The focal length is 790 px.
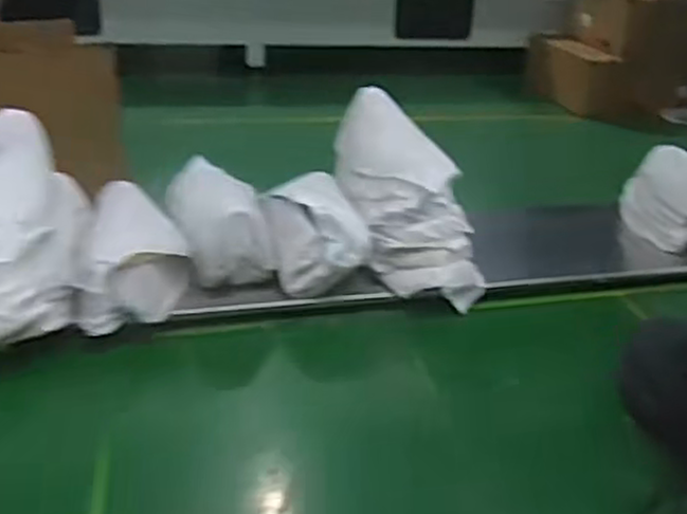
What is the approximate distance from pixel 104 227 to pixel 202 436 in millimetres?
270

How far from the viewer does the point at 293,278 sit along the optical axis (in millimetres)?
969

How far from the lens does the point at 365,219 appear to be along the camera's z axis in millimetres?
970

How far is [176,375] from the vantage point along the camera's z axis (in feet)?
3.17

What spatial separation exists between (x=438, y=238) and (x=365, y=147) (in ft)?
0.59

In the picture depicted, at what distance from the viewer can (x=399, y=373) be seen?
3.027ft

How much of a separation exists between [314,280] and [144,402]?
0.805 feet

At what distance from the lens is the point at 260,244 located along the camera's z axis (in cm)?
98.7

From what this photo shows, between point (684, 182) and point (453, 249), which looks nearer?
point (453, 249)

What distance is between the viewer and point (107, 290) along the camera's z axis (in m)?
0.89

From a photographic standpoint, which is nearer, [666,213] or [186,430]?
[186,430]

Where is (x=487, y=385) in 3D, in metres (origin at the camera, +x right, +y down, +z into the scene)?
(0.156, 0.138, 0.858)

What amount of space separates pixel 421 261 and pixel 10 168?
0.48 m

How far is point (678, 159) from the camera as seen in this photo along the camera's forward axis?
1.12 meters

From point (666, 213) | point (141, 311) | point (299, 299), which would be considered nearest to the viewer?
point (141, 311)

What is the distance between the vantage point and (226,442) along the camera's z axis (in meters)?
0.97

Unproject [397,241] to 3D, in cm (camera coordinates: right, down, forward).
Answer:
(6.7, -2.0, 97.6)

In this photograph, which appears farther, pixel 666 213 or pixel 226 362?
pixel 666 213

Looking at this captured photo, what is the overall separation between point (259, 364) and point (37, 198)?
1.046 feet

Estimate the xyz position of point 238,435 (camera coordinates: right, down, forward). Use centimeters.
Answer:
(-12.1, 20.7, 96.2)

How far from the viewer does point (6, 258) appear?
84.6cm

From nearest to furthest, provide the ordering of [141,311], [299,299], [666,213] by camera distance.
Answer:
[141,311], [299,299], [666,213]

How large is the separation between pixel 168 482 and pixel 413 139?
0.52 metres
